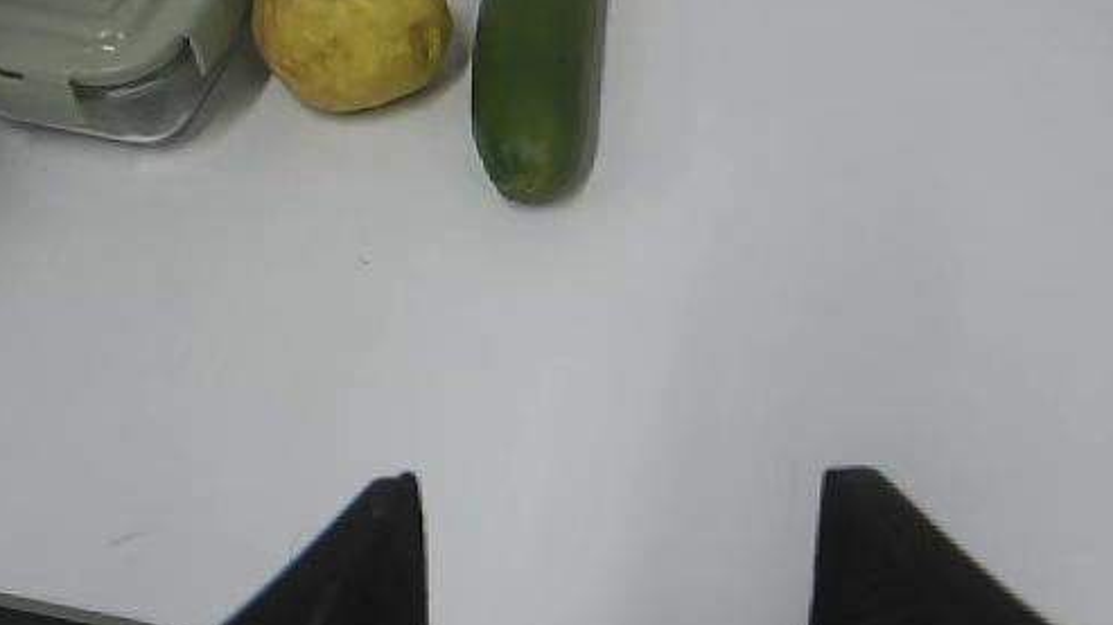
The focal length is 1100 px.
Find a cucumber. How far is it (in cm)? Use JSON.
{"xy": [538, 30], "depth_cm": 42.4}
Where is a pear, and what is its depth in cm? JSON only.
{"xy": [351, 12], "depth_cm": 40.7}
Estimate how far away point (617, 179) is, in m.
0.434
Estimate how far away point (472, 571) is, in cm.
34.3
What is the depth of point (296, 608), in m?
0.088
